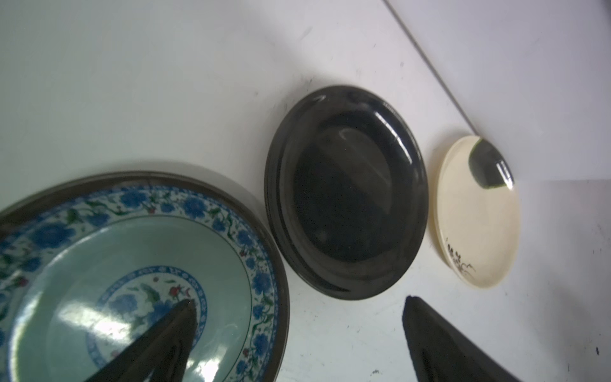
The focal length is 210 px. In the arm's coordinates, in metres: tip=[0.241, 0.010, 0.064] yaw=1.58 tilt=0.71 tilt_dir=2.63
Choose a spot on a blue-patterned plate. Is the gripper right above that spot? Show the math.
Blue-patterned plate: at (132, 258)
Spot straight below the gripper: (273, 285)
Gap right in the picture ≈ -0.074 m
Gap up in the picture ≈ 0.019 m
Picture right, in the arm's axes = (cos(yaw), sin(yaw)) = (cos(1.58), sin(1.58)) = (-0.009, 1.000)
Picture up, in the arm's axes = (-sin(yaw), cos(yaw)) = (-1.000, -0.009)
Move = gap right × picture right + gap up × picture up = -0.074 × (-0.009, 1.000) + 0.019 × (-1.000, -0.009) = (-0.018, -0.074) m
Target = tip + move = (0.241, 0.010) + (-0.018, -0.074) = (0.223, -0.064) m
Distance to move = √((-0.018)² + (-0.074)²) = 0.076 m
Lined up (within 0.02 m)? 0.076 ≥ 0.02, so no
